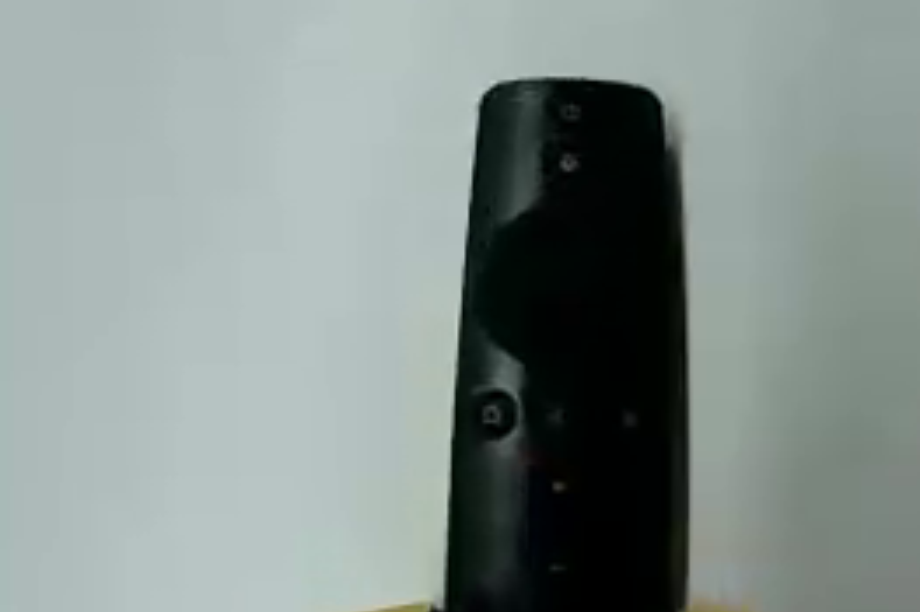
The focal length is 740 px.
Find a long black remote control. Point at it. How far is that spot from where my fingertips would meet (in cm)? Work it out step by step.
Where the fingertips would meet: at (548, 530), depth ~ 12.4 cm
Long black remote control: at (568, 543), depth ~ 10.7 cm
Forward = object depth - fingertip depth = 10.7 - 12.4 = -1.7 cm
Right of the fingertips ~ 0.3 cm
Down from the fingertips ~ -0.5 cm
Total distance = sqrt(forward**2 + right**2 + down**2) = sqrt((-1.7)**2 + 0.3**2 + (-0.5)**2) = 1.8 cm
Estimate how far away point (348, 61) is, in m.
0.17
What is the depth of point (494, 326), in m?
0.12
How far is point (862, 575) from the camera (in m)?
0.12
